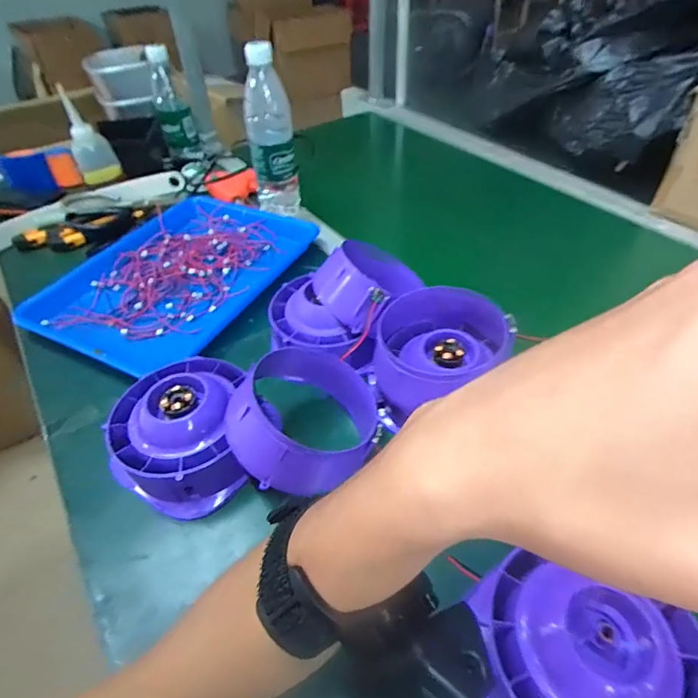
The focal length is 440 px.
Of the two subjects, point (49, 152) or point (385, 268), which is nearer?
point (385, 268)

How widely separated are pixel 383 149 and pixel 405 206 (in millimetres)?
176

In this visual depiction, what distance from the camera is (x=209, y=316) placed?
553 millimetres

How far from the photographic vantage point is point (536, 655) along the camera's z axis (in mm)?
253

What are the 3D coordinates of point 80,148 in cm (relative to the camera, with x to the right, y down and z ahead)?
(-41.5, -31.0, 70.8)

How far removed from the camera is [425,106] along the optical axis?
1.042m

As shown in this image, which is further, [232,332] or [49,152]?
[49,152]

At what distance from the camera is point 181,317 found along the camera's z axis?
1.812 feet

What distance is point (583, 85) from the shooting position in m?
0.717

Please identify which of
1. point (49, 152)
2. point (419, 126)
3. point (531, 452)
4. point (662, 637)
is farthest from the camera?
point (419, 126)

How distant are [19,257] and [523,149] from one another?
0.865 m

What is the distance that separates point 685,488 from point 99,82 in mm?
1032

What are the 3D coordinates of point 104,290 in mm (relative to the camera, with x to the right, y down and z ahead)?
(-326, -77, 602)

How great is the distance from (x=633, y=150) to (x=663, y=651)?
75.9 cm

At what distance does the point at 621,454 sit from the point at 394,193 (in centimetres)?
111.8

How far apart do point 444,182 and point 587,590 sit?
1.058 m

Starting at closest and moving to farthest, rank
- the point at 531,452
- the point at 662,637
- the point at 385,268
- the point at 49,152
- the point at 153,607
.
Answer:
the point at 531,452 < the point at 662,637 < the point at 153,607 < the point at 385,268 < the point at 49,152

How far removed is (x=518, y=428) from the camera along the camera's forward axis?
107 millimetres

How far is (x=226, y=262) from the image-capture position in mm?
613

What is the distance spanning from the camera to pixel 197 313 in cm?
55.5

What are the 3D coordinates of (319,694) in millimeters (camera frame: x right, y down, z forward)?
(-19, 227, 281)

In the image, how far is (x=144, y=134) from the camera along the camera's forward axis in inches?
31.68

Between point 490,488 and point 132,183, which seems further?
point 132,183
